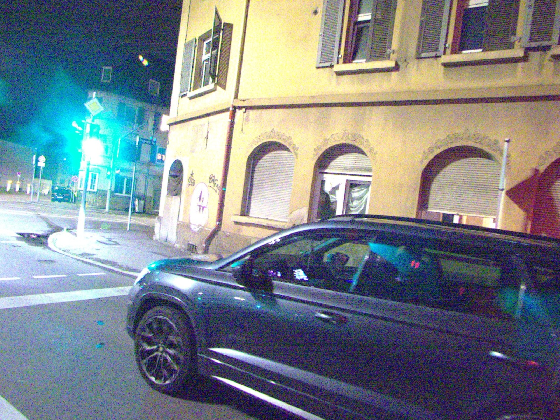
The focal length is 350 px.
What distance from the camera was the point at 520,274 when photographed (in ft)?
5.81

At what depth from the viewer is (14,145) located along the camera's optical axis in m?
67.0

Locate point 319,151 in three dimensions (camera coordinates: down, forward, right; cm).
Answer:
(-124, 760, 86)

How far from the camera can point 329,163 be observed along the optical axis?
25.3 ft

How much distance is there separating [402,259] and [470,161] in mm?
5196

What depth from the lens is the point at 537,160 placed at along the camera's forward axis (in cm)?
579

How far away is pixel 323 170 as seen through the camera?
7.78 metres

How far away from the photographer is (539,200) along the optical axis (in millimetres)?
5920

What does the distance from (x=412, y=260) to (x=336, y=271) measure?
1.56m

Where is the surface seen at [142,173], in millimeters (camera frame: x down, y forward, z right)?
(-3193, 31874, -12629)

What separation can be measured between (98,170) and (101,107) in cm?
2151

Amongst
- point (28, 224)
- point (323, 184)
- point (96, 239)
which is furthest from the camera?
point (28, 224)

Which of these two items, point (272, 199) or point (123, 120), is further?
point (123, 120)

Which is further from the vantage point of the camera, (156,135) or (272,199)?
(156,135)

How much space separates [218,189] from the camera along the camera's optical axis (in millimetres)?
9049

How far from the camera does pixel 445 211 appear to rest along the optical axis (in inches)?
260

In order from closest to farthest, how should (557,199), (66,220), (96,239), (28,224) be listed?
(557,199), (96,239), (28,224), (66,220)

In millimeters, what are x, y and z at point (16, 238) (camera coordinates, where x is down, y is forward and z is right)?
(767, 9764, -7432)

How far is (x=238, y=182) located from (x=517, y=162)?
576 centimetres

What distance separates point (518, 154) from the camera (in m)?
5.91

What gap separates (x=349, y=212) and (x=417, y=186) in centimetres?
156

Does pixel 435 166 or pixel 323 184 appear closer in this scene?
pixel 435 166

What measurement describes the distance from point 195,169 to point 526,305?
29.0 feet
